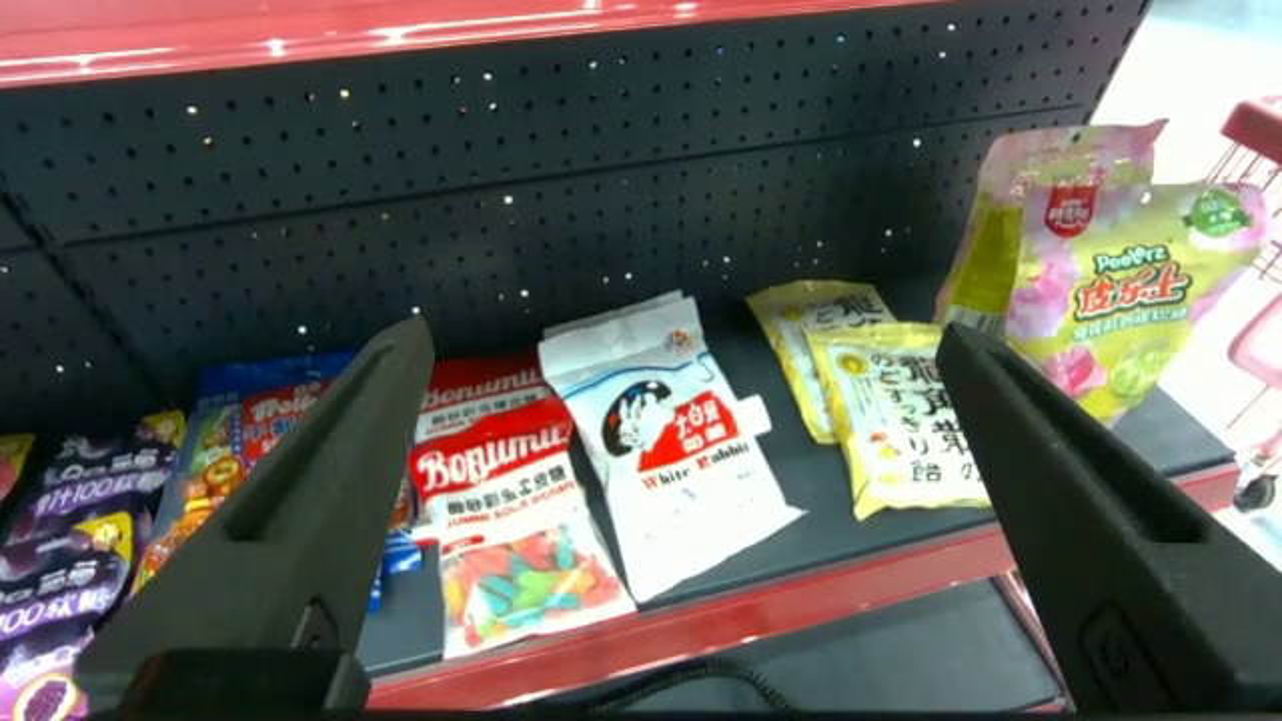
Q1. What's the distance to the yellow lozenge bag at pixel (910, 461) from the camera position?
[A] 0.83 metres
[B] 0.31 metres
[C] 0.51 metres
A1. [C]

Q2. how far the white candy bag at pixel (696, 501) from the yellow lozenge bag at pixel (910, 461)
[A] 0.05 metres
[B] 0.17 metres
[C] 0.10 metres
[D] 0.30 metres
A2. [B]

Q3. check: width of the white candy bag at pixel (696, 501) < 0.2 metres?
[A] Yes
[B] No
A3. [A]

